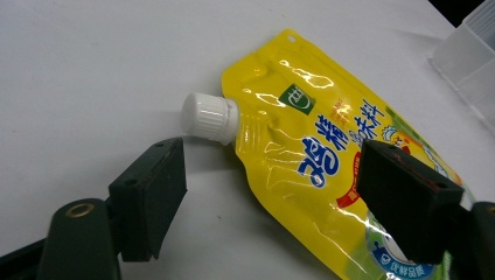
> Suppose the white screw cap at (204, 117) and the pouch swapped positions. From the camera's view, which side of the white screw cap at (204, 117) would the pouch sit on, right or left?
left
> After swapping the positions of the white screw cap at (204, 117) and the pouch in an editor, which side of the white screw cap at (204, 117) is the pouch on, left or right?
left
